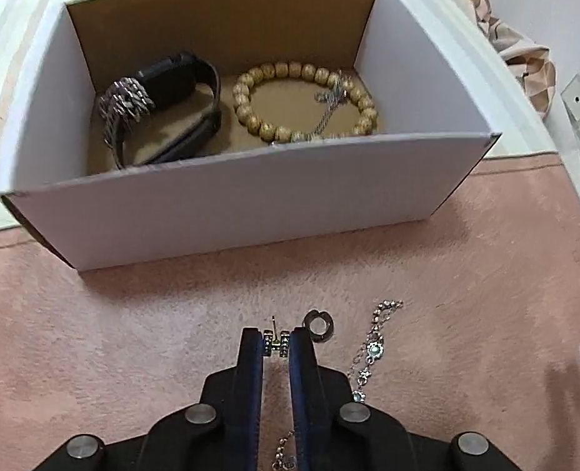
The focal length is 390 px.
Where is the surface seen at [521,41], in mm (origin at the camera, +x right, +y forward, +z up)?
(463, 588, 382)

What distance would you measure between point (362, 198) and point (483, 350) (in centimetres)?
9.8

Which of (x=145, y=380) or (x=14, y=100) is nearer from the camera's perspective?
(x=145, y=380)

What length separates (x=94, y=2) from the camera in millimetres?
148

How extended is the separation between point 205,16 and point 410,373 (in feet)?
0.668

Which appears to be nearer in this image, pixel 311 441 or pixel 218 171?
pixel 311 441

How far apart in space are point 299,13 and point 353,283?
0.149m

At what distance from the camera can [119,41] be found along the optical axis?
6.84 inches

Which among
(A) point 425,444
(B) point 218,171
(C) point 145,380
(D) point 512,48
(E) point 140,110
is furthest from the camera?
(D) point 512,48

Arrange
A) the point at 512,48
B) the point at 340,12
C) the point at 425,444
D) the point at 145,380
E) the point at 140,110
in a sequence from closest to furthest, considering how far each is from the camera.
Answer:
the point at 425,444, the point at 145,380, the point at 140,110, the point at 340,12, the point at 512,48

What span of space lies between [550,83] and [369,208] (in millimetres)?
661

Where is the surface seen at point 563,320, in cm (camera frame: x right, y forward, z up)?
(16.0, 17.9, -4.9)

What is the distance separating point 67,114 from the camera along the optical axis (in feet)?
0.497

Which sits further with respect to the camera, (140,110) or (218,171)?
(140,110)

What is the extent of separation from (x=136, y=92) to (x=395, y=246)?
0.148 meters

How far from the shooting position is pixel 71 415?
0.129m

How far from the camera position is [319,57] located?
22.1 cm

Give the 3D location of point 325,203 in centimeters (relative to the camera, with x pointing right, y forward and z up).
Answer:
(1.4, 15.1, 1.2)

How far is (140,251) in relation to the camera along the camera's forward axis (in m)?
0.152

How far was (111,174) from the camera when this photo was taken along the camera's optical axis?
0.101 meters

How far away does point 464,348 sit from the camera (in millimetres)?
165

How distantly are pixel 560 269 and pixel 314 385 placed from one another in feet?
0.635

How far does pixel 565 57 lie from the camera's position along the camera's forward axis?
59.0 cm
